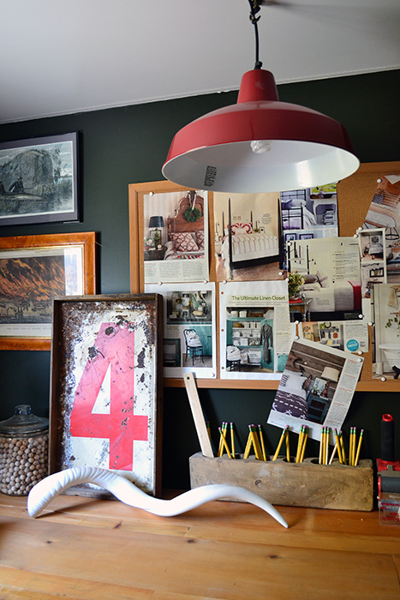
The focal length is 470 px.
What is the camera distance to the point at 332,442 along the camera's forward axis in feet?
5.83

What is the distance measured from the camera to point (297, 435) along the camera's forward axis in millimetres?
1824

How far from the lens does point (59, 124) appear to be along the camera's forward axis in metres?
2.13

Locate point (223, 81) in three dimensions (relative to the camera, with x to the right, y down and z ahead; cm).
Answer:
(9, -86, 184)

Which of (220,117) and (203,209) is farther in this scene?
(203,209)

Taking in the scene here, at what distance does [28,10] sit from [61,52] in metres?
0.24

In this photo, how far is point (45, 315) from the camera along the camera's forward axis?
212 centimetres

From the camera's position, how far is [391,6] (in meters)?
1.38

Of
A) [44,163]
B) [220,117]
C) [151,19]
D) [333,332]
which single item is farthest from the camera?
[44,163]

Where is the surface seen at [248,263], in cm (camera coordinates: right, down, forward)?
(20, -15, 187)

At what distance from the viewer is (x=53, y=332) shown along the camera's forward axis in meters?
1.97

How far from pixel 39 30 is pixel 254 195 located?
93 centimetres

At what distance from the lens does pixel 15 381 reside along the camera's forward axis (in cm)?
218

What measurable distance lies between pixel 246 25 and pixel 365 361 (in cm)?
123

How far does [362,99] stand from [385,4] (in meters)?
0.44

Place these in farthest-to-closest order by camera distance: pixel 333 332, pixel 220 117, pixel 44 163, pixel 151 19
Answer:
pixel 44 163
pixel 333 332
pixel 151 19
pixel 220 117

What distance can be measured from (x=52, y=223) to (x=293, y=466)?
146 centimetres

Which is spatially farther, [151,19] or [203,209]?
[203,209]

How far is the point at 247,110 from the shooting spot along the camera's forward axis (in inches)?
32.7

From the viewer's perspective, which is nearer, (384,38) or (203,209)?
(384,38)

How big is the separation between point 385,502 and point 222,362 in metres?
0.75

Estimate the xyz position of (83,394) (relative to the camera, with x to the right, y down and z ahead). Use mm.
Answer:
(-484, 394, 1941)

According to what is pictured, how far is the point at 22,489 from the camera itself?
73.6 inches
